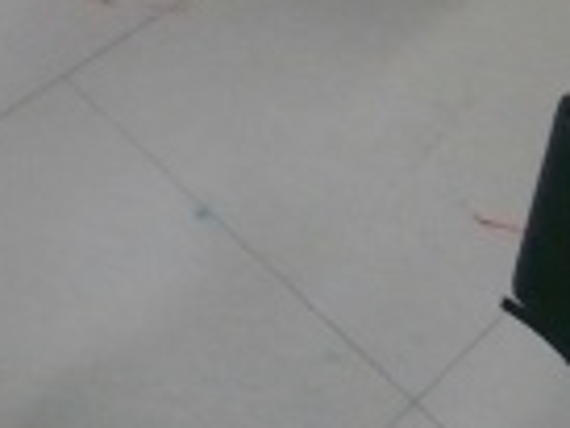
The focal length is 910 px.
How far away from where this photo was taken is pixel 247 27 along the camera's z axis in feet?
0.661

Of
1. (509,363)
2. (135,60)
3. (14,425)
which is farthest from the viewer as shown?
(135,60)

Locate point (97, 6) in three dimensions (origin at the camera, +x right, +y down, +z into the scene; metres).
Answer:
(-0.041, -0.046, 0.196)

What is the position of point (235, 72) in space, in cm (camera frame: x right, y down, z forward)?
(-1.1, -3.0, 19.4)

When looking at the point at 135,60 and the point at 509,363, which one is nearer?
the point at 509,363

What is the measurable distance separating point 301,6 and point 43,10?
2.25 inches

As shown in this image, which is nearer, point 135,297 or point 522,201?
point 135,297

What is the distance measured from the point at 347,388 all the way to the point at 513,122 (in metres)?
0.072

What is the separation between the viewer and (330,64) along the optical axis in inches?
7.88

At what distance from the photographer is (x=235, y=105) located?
7.45 inches

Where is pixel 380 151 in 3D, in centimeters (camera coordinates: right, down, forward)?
(1.8, -1.2, 19.0)

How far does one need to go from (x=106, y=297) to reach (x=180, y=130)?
0.041 metres

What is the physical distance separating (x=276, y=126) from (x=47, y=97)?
4.7cm

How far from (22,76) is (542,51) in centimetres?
11.2

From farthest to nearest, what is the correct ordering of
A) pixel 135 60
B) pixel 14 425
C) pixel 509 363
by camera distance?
pixel 135 60 → pixel 509 363 → pixel 14 425

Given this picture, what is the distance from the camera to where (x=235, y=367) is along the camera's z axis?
0.158 metres

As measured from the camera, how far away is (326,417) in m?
0.157

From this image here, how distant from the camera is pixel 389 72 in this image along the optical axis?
0.202 metres

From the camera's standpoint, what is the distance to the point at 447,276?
0.582 feet

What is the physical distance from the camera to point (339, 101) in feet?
0.639

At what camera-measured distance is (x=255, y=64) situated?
19.6cm

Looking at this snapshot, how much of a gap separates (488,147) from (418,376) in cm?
5.4
